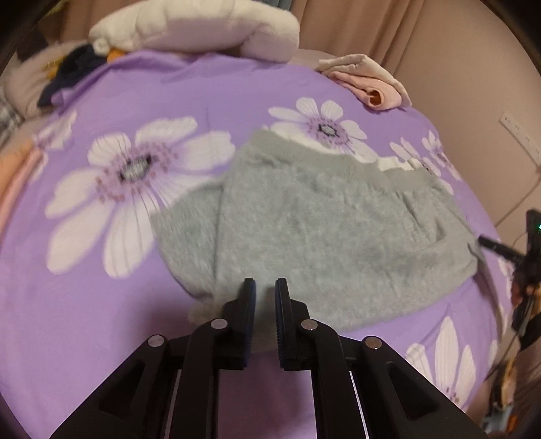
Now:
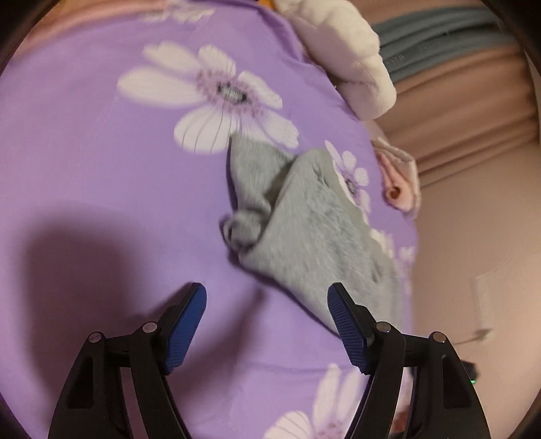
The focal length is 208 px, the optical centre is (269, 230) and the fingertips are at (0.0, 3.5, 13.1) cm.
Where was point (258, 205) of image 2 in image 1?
[208, 281]
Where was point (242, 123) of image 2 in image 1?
[158, 192]
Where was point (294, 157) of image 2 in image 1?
[226, 174]
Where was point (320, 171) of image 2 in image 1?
[266, 158]
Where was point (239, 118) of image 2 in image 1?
[151, 190]
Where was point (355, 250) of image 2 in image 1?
[372, 207]
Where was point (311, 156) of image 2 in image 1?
[242, 156]
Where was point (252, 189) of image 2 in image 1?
[199, 261]
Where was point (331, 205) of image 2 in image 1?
[305, 181]
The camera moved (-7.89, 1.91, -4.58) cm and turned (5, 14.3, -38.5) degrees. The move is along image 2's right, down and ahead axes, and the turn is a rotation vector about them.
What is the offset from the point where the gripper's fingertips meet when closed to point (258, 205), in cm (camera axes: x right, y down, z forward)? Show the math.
Match in image 1: (208, 281)
Lens distortion: small
Corrected for the turn = (208, 281) rotated by (-5, -14.3, 38.5) degrees = (119, 232)
Disparity in x = 119 - 258 = -139 px
Pixels from centre = 119 - 269 = -150 px
Depth = (focal length * move right - pixels from centre * move ahead) / disparity = (208 * (-7.89) - (-150) * (-4.58)) / (-139) = (-1641.12 - 687) / (-139) = -2328.12 / (-139) = 16.7 cm
Right of the camera = (x - centre x) * depth / focal length = (258 - 269) * 16.7 / 208 = -0.9 cm
Down from the camera = (y - centre y) * depth / focal length = (205 - 230) * 16.7 / 208 = -2.0 cm
From the fingertips = (right, down, depth) - fingertips = (-0.9, -2.0, 16.7) - (0.0, 3.5, 13.1) = (-0.9, -5.5, 3.6) cm
Between the fingers? no
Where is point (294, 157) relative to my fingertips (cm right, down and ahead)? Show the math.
Match in image 1: (226, 174)
Lens distortion: small
Corrected for the turn = (226, 174) rotated by (-5, -14.3, 38.5) degrees = (215, 157)
Disparity in x = 215 - 294 = -79 px
Pixels from centre = 215 - 269 = -54 px
Depth = (focal length * move right - pixels from centre * move ahead) / disparity = (208 * (-7.89) - (-54) * (-4.58)) / (-79) = (-1641.12 - 247.32) / (-79) = -1888.44 / (-79) = 23.9 cm
Right of the camera: about 3.0 cm
Down from the camera: about -8.9 cm
From the fingertips = (right, down, depth) - fingertips = (3.0, -8.9, 23.9) - (0.0, 3.5, 13.1) = (3.0, -12.4, 10.8) cm
Between the fingers? no
